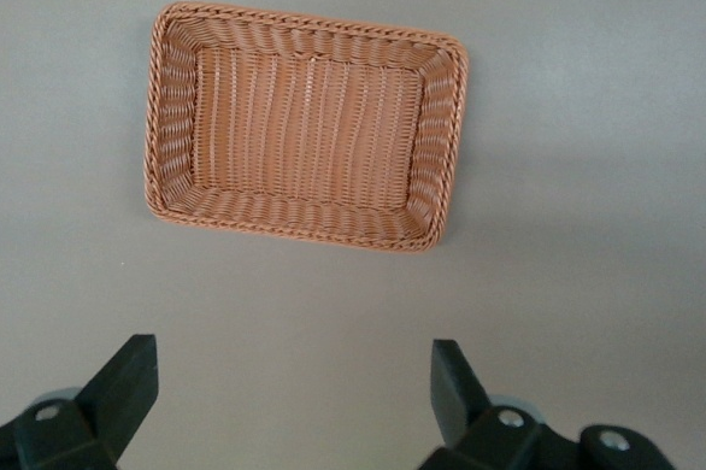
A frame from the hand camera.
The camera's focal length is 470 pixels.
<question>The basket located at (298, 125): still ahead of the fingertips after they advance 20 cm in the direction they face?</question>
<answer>yes</answer>
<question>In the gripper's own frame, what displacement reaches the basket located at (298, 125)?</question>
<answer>2.2 cm left, 10.2 cm up, 41.8 cm forward</answer>
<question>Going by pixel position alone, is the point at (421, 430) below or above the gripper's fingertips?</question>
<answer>below</answer>
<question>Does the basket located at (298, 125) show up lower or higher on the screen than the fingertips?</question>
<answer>higher</answer>
